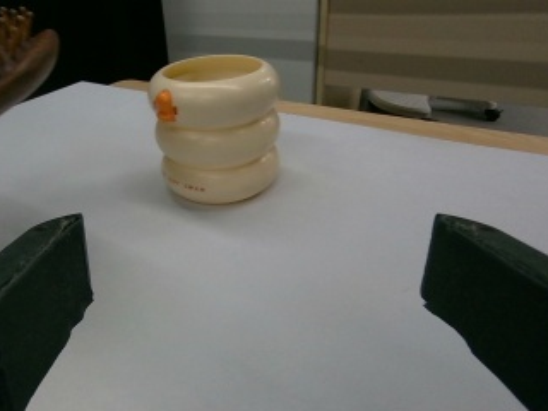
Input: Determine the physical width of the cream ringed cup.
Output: ~95 millimetres.
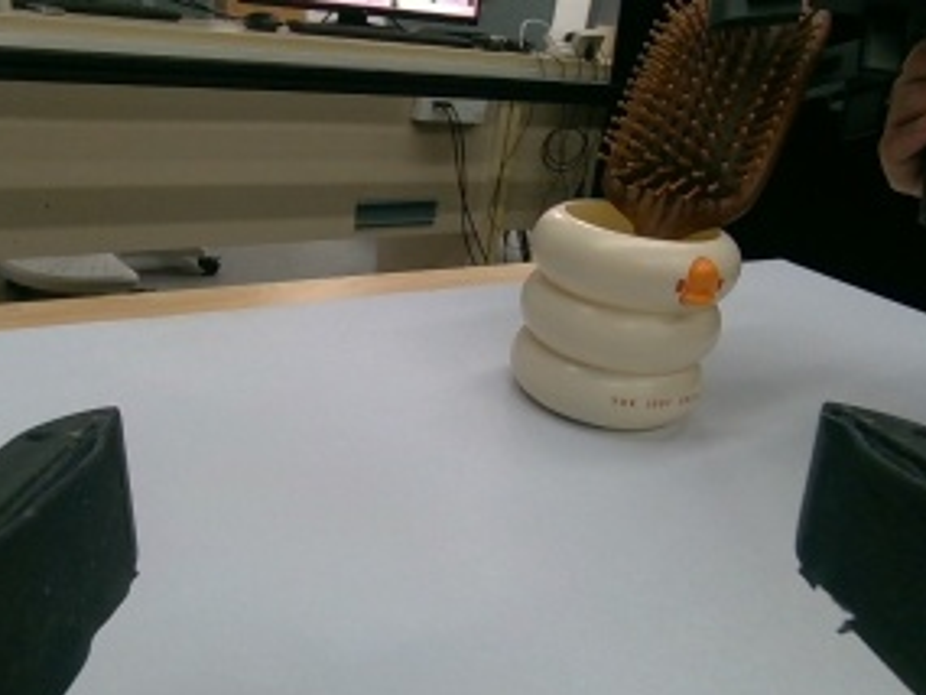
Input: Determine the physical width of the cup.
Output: ~98 millimetres.
